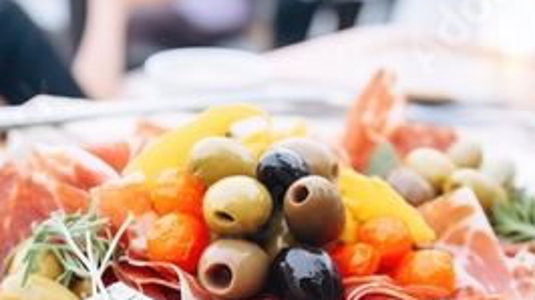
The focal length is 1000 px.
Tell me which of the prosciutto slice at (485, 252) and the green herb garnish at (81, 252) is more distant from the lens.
the prosciutto slice
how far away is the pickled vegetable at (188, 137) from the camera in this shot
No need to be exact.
19 inches
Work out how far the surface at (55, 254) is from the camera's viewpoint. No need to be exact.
18 inches
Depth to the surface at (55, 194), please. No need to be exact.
19 inches
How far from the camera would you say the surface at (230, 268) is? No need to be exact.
17 inches
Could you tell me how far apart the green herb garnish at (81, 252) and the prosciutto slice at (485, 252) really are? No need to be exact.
8 inches
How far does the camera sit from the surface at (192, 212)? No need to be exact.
18 inches
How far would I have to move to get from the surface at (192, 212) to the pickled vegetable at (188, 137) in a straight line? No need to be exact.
2 inches
